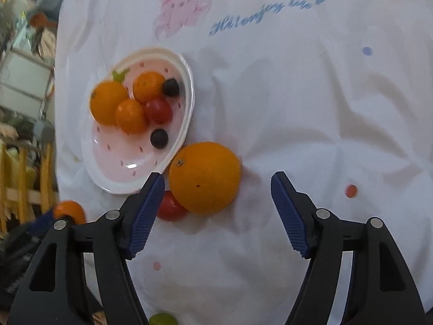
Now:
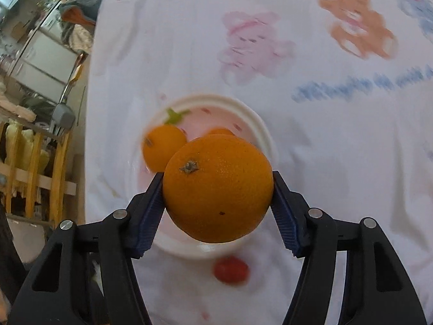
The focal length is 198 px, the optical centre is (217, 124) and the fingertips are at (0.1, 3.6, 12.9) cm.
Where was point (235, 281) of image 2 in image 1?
[178, 218]
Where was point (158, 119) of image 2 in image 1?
[104, 80]
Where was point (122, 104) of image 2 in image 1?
[81, 83]
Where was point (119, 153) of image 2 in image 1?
[78, 122]
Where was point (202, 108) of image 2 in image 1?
[138, 63]
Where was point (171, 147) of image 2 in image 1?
[112, 96]
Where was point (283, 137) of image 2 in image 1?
[203, 67]
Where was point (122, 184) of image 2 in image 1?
[81, 148]
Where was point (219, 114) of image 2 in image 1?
[151, 63]
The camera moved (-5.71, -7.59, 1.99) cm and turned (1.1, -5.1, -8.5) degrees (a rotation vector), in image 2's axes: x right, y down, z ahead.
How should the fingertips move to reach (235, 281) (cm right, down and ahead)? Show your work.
Same point in image 1: (178, 218)
Lens distortion: too large to triangulate
Depth by eye ≈ 15.0 cm
Right of the camera ≈ 1.8 cm
Down from the camera ≈ 15.5 cm
Offset = (right, down, depth) - fingertips = (1.8, 15.5, 15.0) - (0.1, 3.6, 12.9) = (1.7, 11.9, 2.1) cm
Between the fingers? no
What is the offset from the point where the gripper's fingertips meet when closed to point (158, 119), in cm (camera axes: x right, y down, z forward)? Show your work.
Same point in image 1: (104, 80)
Lens distortion: too large to triangulate
Depth by eye ≈ 25.9 cm
Right of the camera ≈ -7.9 cm
Down from the camera ≈ -0.7 cm
Offset = (right, down, depth) - fingertips = (-7.9, -0.7, 25.9) - (0.1, 3.6, 12.9) = (-8.0, -4.3, 13.0) cm
Between the fingers? no
